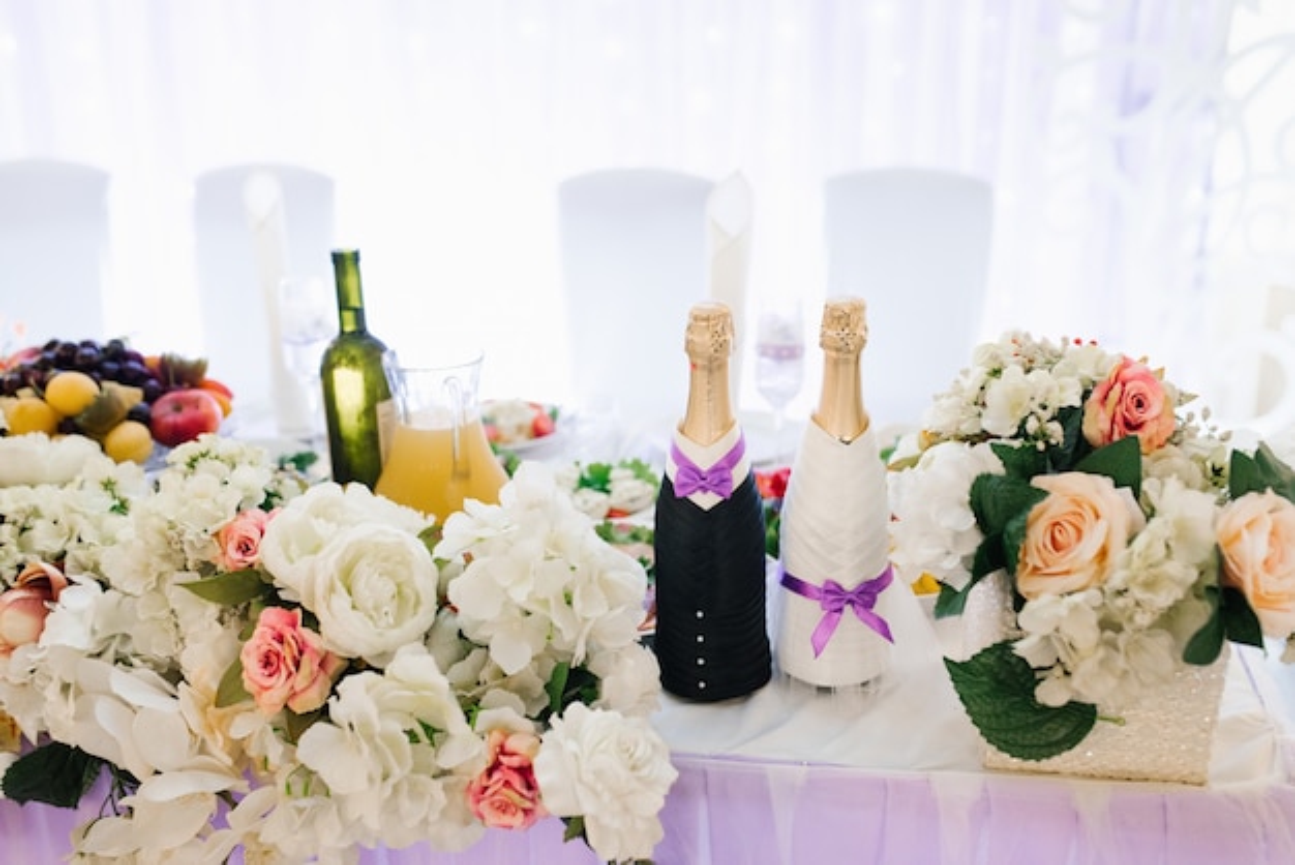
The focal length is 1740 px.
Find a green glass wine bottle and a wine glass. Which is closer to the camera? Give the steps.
Green glass wine bottle: pixel (354, 383), depth ≈ 167.0 cm
Wine glass: pixel (305, 348), depth ≈ 200.3 cm
Comparison: 167.0 < 200.3
Closer to the camera: green glass wine bottle
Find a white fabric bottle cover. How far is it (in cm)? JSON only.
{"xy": [834, 553], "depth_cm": 135.9}
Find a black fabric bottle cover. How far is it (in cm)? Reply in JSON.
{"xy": [712, 594], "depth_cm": 136.3}
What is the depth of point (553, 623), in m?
1.281
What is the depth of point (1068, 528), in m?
1.235
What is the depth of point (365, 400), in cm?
167.6
